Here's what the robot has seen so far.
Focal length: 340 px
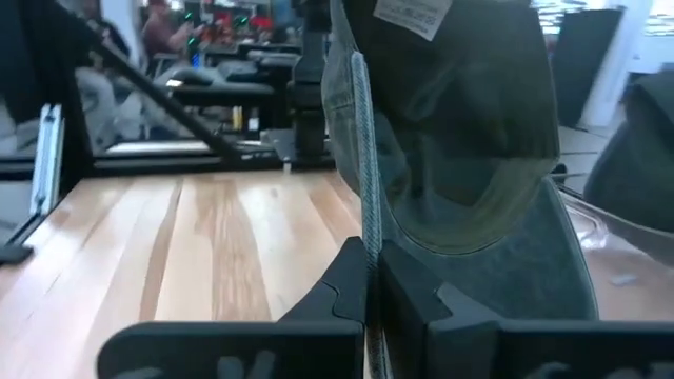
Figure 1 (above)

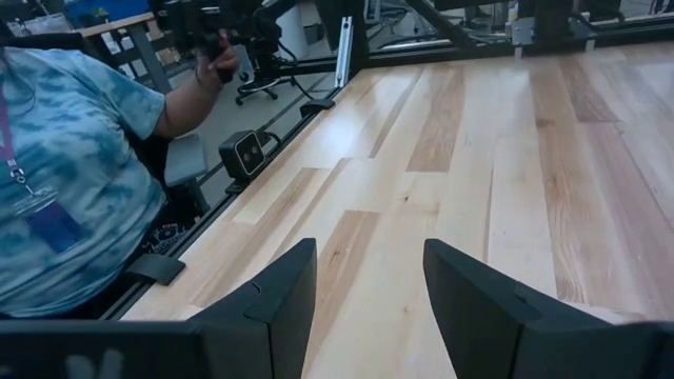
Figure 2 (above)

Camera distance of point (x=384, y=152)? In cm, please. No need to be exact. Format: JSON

{"estimate_cm": 43}

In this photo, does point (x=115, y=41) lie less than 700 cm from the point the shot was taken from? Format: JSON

{"estimate": true}

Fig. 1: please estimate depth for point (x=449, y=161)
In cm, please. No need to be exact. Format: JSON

{"estimate_cm": 17}

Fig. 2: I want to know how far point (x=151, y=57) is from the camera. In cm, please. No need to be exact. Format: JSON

{"estimate_cm": 306}

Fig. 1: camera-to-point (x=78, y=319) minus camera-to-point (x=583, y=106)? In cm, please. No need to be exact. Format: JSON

{"estimate_cm": -441}

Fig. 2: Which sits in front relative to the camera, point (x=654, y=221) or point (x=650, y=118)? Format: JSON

{"estimate": "point (x=654, y=221)"}

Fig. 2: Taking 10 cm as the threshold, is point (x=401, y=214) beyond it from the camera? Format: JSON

{"estimate": true}

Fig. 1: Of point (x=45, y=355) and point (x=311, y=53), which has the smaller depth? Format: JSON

{"estimate": "point (x=45, y=355)"}

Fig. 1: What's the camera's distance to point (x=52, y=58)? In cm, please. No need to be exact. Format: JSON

{"estimate_cm": 45}

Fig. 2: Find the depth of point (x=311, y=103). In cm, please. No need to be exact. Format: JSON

{"estimate_cm": 60}

